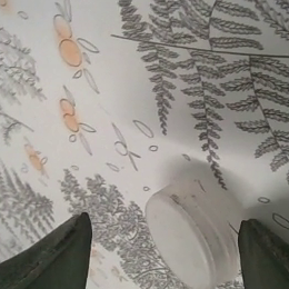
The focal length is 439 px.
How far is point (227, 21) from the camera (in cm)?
11.2
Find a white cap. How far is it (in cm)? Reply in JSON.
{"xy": [194, 235], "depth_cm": 14.1}
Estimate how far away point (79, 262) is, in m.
0.128
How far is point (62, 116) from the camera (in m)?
0.196
